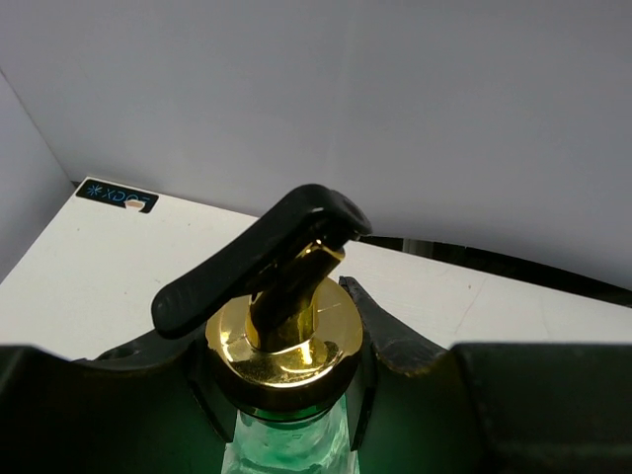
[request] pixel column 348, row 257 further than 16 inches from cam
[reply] yes
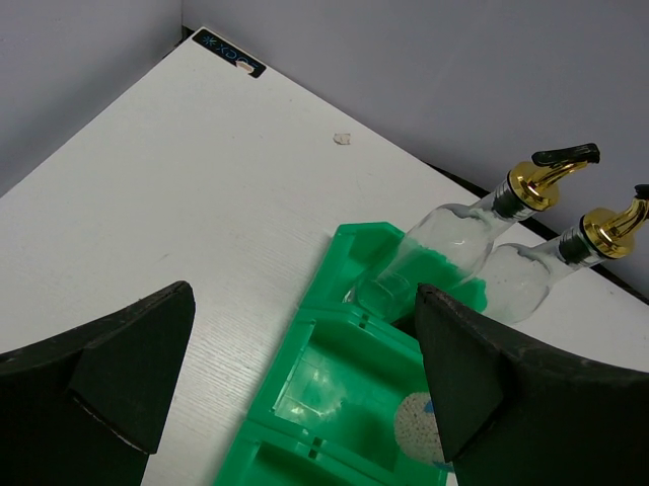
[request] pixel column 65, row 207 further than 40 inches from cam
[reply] no
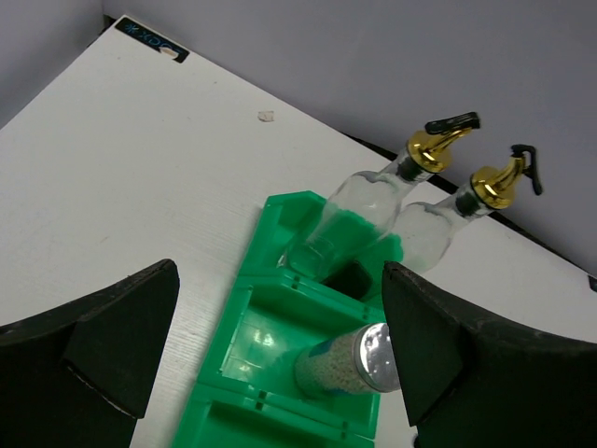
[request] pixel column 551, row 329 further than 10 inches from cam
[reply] yes
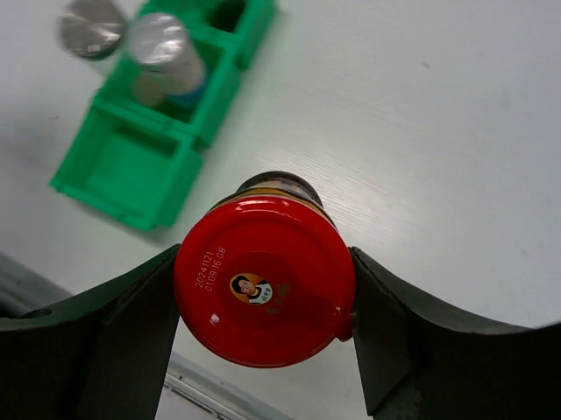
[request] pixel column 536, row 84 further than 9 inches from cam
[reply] yes
